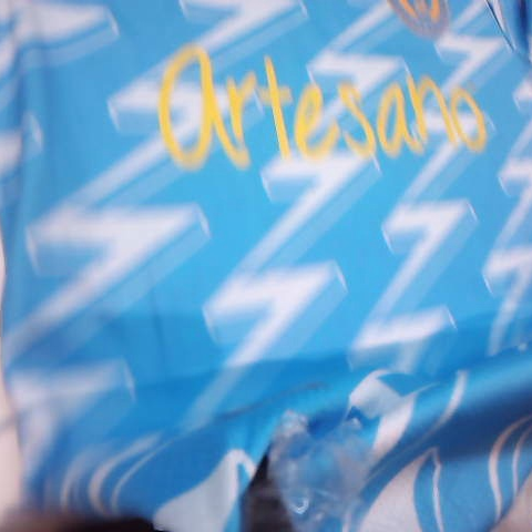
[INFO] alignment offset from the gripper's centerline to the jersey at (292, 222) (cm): 0.8 right / 4.8 down
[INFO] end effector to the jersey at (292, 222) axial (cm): 22.3
